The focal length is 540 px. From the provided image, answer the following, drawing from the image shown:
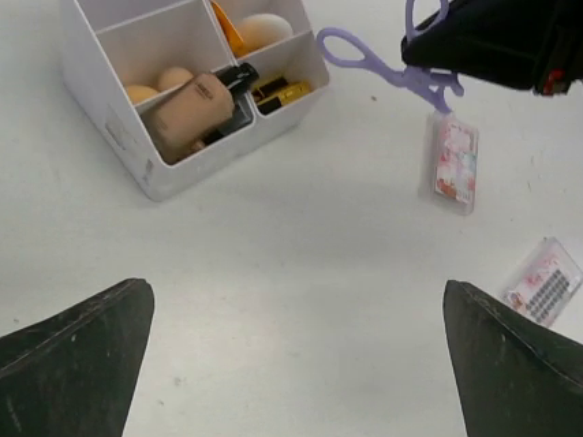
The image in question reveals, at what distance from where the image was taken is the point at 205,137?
445 mm

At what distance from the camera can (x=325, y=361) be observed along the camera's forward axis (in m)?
0.472

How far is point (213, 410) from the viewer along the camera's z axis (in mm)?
423

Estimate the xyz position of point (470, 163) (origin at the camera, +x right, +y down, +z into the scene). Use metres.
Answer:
(0.207, -0.064, 0.612)

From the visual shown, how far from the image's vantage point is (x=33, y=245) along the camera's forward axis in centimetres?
42.1

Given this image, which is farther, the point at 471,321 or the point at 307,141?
the point at 307,141

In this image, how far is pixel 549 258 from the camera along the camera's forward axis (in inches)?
24.48

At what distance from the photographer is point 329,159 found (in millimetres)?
558

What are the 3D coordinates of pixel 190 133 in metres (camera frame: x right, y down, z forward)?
(-0.076, -0.065, 0.413)

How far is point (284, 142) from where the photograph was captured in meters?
0.544

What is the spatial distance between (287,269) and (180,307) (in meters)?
0.103

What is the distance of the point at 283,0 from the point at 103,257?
27.5cm

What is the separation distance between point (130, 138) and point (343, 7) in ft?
1.150

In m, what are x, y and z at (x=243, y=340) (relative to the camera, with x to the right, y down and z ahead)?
(-0.040, 0.103, 0.453)

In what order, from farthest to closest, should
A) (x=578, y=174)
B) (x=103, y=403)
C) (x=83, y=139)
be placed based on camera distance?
(x=578, y=174)
(x=83, y=139)
(x=103, y=403)

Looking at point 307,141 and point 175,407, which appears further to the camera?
point 307,141

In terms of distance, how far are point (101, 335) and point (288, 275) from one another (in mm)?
374

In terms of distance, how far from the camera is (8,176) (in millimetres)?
434

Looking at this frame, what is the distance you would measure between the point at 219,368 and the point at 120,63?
25.6 centimetres

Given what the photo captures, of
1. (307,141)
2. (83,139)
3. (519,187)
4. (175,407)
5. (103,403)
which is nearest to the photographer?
(103,403)

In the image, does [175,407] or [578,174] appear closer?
[175,407]

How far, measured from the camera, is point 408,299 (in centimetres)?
52.9

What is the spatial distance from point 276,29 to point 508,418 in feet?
1.403
